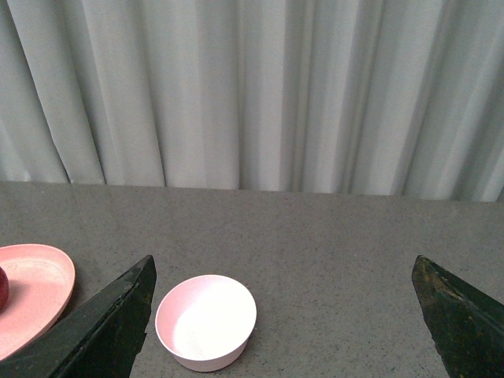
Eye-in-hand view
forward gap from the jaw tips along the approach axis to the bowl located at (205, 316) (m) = 0.21
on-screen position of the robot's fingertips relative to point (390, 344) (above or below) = above
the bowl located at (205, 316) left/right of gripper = left
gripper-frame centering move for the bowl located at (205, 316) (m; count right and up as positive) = (-0.07, -0.29)
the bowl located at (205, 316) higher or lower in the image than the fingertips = lower
